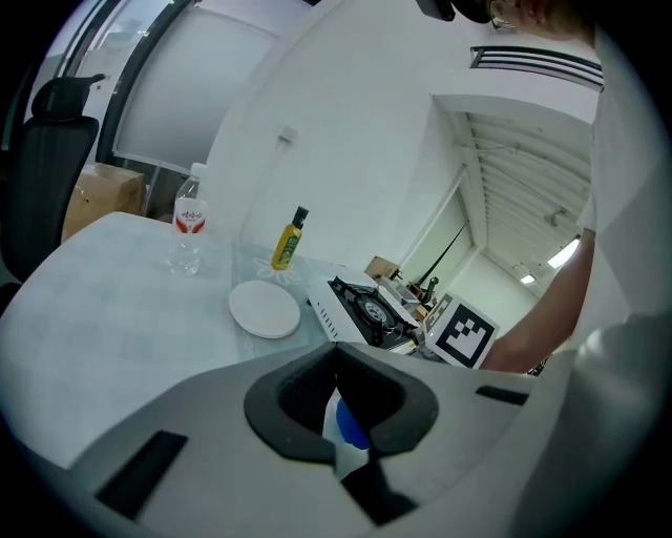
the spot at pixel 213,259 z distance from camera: 0.356 m.
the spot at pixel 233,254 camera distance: 0.418 m.
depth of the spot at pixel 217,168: 0.696 m.
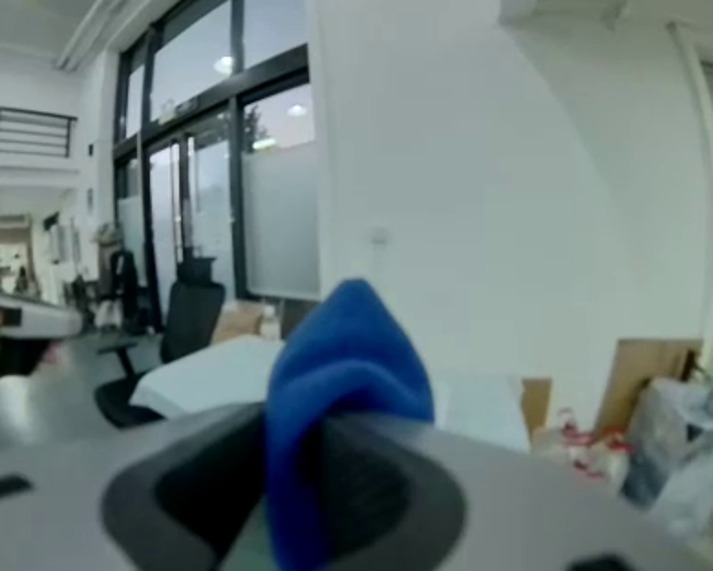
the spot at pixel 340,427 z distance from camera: 0.090 m.
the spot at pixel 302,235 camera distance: 2.105 m.
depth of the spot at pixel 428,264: 1.511 m.
